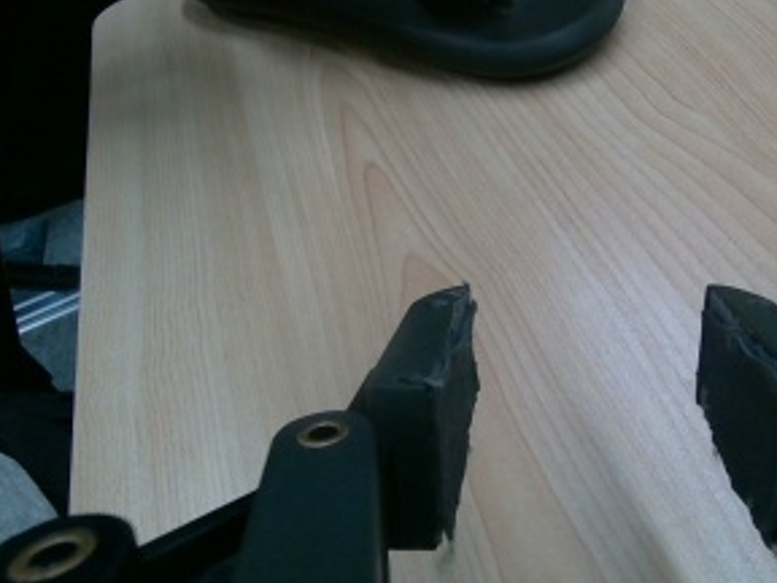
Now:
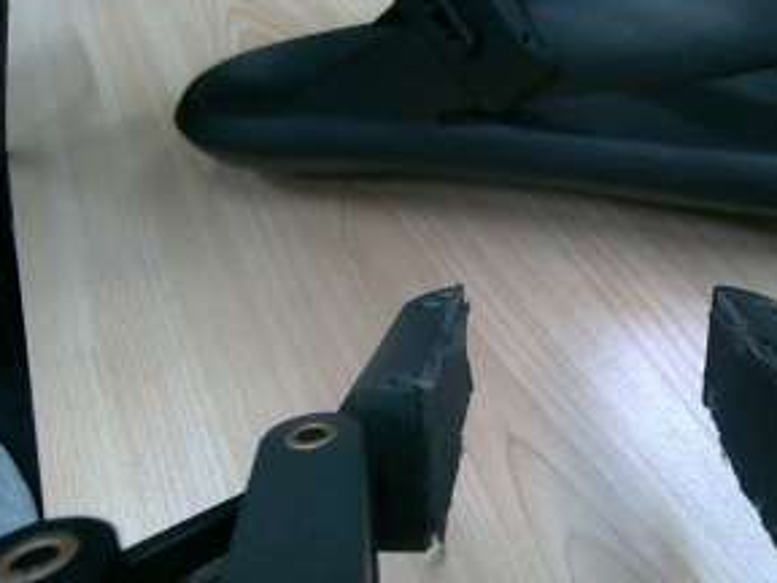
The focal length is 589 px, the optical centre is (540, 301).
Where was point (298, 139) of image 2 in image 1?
moved
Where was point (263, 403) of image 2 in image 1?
hidden
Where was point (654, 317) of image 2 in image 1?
hidden
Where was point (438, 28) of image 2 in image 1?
moved
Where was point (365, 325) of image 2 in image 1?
hidden
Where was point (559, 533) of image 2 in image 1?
out of view
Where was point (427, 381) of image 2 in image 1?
on the gripper
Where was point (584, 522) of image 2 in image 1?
out of view
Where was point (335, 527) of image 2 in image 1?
on the gripper
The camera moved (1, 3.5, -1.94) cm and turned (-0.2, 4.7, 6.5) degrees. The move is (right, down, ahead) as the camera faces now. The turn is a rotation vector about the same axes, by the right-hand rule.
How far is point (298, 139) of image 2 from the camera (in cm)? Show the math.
Same point in image 1: it moved, so can't triangulate
Depth: about 20.8 cm
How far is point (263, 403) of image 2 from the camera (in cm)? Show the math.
Same point in image 1: hidden, so can't triangulate
Depth: about 18.4 cm
